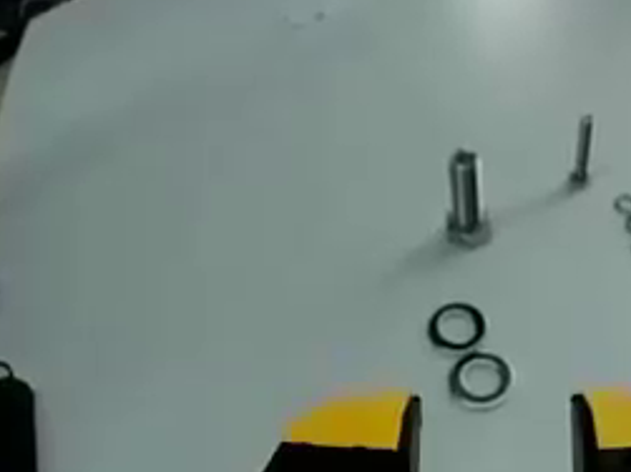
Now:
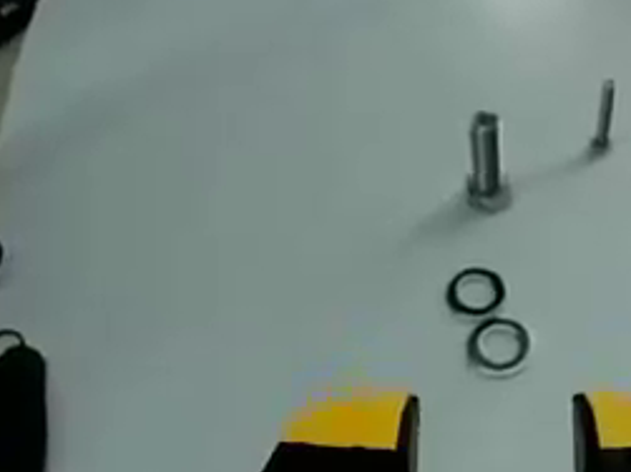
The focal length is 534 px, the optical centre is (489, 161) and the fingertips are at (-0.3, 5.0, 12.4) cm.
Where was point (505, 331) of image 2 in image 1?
[486, 365]
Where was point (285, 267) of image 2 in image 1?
[269, 301]
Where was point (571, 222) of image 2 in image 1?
[551, 256]
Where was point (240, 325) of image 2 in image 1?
[225, 356]
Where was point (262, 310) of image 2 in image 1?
[247, 342]
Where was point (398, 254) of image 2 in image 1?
[381, 288]
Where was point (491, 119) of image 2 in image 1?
[470, 157]
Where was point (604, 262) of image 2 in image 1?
[584, 294]
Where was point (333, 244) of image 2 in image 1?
[316, 279]
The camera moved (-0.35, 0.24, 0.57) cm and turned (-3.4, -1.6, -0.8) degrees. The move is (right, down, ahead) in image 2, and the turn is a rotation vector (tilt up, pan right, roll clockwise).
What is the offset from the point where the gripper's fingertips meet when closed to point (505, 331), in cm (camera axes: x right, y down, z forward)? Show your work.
Same point in image 1: (486, 365)
Lens distortion: small
Without the rotation = (486, 365) rotated by (3.4, 1.6, 0.8) degrees = (498, 330)
Parallax in x = 498 - 505 = -7 px, too small to triangulate
Depth by eye ≈ 29.3 cm
Right of the camera ≈ 0.9 cm
Down from the camera ≈ 9.7 cm
From the fingertips = (right, down, depth) - fingertips = (0.9, 9.7, 29.3) - (-0.3, 5.0, 12.4) = (1.2, 4.7, 16.9) cm
Between the fingers? no
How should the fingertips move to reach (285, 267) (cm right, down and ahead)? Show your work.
Same point in image 1: (269, 301)
Lens distortion: too large to triangulate
Depth by eye ≈ 32.6 cm
Right of the camera ≈ -13.4 cm
Down from the camera ≈ 6.9 cm
From the fingertips = (right, down, depth) - fingertips = (-13.4, 6.9, 32.6) - (-0.3, 5.0, 12.4) = (-13.1, 1.9, 20.2) cm
Between the fingers? no
